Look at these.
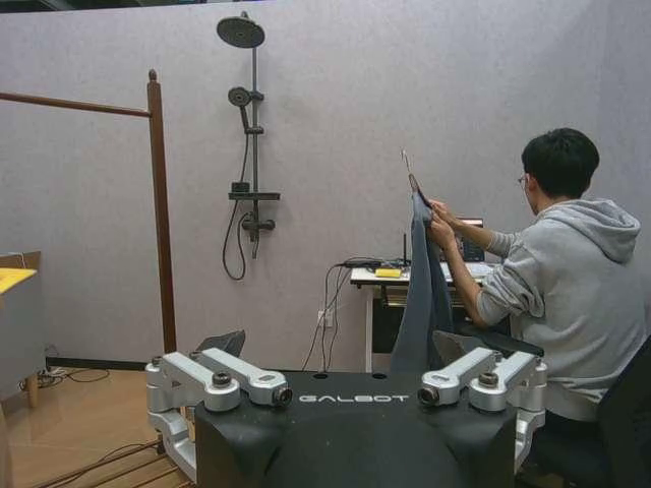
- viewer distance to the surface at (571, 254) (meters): 1.02
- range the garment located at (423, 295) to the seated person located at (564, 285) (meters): 0.37
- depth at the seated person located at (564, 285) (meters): 1.04
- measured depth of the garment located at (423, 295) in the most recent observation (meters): 1.06
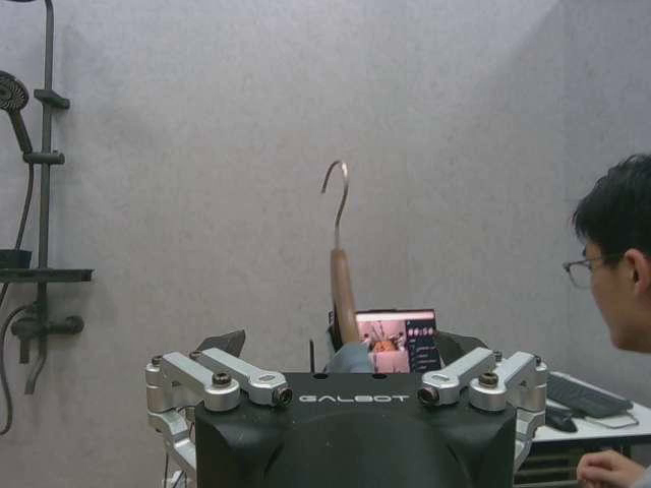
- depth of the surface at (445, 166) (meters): 1.46
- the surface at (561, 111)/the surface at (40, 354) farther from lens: surface at (561, 111)
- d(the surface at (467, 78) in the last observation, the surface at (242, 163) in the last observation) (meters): 0.89
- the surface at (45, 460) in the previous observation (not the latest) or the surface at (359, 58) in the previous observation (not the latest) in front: surface at (45, 460) in the previous observation (not the latest)
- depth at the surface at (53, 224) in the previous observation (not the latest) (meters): 2.49
